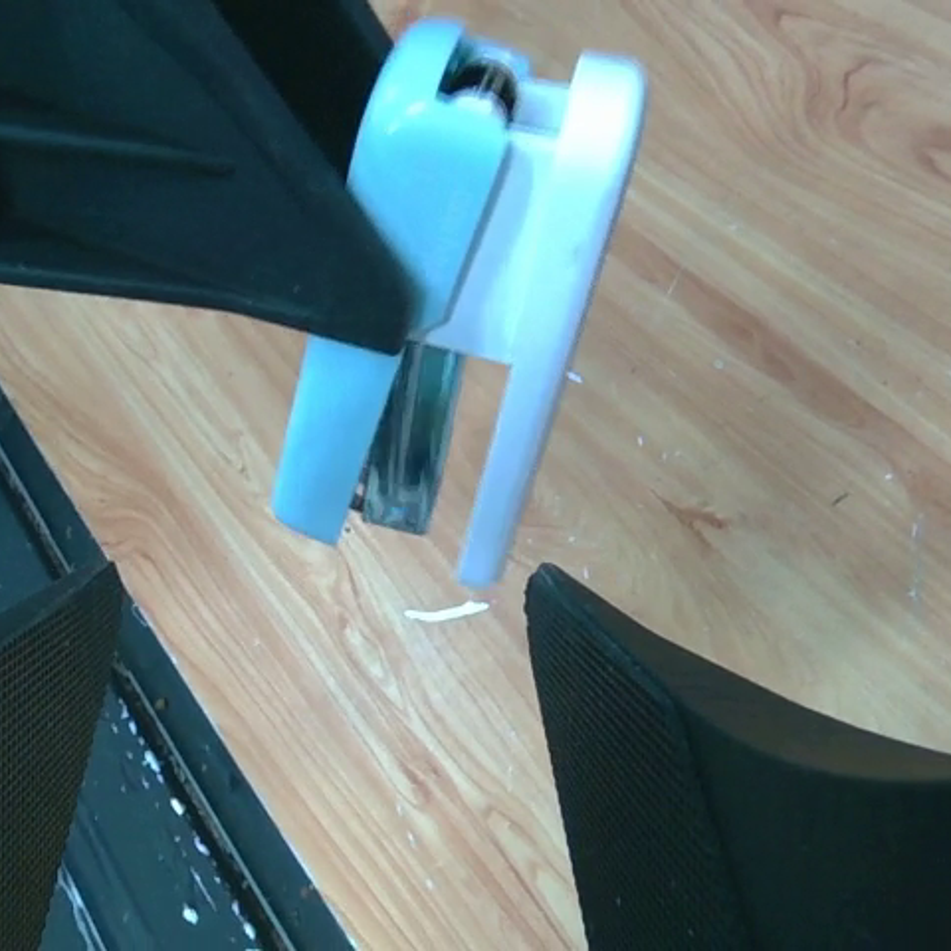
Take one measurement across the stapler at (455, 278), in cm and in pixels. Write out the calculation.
Actual size: about 8.9 cm
Edges: (380, 523), (524, 56)
Size in the image = sqrt((524 - 380)^2 + (523 - 56)^2) = 489 px
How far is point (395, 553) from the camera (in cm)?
35.3
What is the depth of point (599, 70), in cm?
11.2
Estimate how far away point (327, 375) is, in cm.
14.3
